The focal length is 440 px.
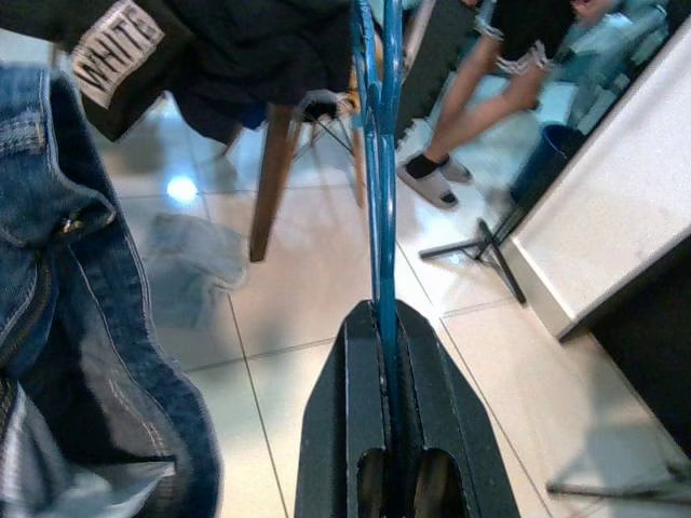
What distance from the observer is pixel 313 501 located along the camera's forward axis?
6.3 cm

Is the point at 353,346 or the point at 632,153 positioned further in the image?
the point at 632,153

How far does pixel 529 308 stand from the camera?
4.293ft

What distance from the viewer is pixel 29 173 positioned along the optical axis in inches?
8.56

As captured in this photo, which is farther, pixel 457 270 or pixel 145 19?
pixel 457 270

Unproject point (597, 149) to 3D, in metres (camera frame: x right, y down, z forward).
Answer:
(0.637, -0.262, 1.106)

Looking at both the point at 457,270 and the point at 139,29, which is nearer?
the point at 139,29

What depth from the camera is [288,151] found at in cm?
97.0

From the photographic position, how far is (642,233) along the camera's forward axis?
1.033 metres

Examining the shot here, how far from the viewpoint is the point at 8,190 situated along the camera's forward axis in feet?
0.717

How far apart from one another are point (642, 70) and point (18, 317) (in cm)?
123.3

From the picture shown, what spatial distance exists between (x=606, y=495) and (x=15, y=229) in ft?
3.767

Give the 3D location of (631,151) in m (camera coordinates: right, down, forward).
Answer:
(0.675, -0.239, 1.034)

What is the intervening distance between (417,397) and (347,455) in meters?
0.015

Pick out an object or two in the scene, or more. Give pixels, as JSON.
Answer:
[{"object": "blue bars", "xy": [377, 162]}]

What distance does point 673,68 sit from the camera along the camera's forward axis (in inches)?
37.17

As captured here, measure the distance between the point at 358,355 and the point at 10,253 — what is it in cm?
24.3

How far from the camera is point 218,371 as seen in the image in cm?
91.8
